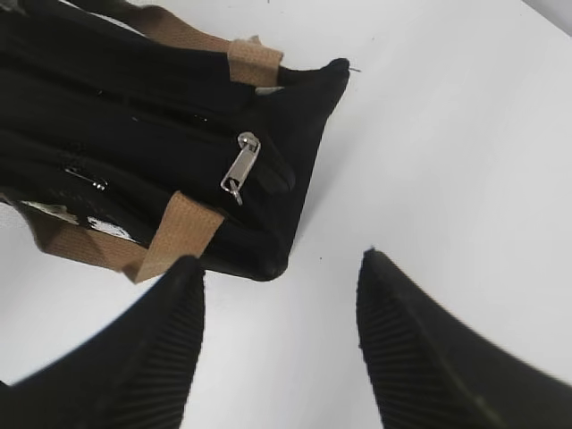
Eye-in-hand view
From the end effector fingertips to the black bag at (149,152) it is 4.4 inches.
